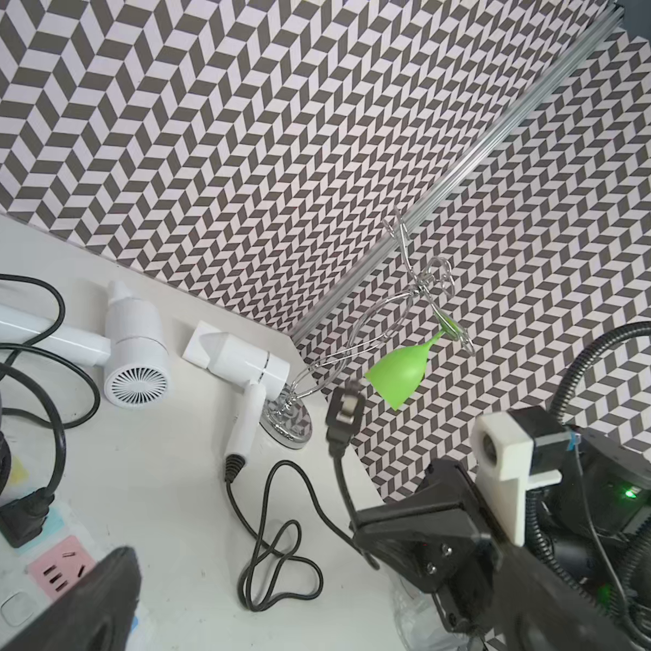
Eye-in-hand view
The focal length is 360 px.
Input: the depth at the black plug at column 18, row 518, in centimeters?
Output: 23.6cm
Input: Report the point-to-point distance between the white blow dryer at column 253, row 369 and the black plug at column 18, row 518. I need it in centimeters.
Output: 36.5cm
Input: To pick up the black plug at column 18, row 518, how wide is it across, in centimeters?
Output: 3.6cm
